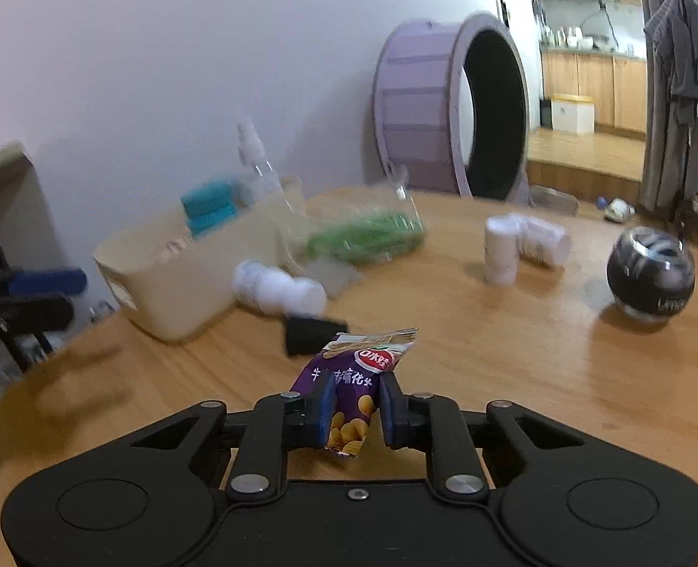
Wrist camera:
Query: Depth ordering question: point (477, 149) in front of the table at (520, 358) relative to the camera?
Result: nope
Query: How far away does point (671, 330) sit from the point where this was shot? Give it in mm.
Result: roughly 185 mm
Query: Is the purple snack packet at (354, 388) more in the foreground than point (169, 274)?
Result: yep
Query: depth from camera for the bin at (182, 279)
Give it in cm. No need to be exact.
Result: roughly 25 cm
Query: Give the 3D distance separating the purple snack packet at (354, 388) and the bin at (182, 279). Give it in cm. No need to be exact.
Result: roughly 18 cm
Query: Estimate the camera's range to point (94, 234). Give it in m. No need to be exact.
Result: roughly 0.70 m
